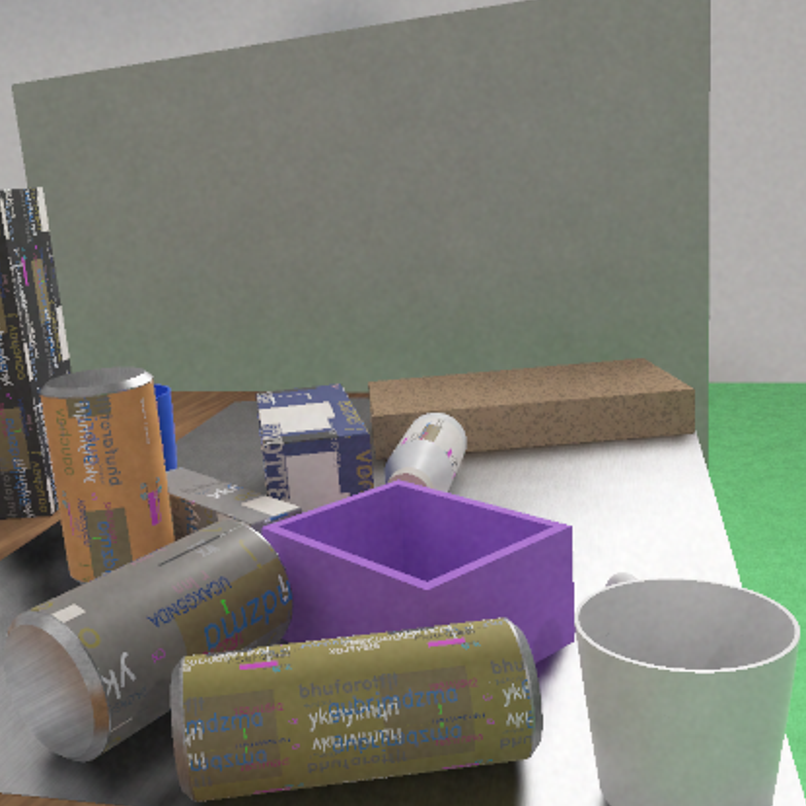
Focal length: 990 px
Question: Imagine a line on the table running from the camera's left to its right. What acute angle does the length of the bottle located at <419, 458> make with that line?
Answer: 79 degrees

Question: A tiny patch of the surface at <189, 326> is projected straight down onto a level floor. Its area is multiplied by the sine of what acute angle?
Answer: 0 degrees

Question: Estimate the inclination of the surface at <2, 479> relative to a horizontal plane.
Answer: 90 degrees

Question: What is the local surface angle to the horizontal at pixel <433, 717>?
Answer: 75 degrees

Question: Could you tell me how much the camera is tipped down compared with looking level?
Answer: 13 degrees

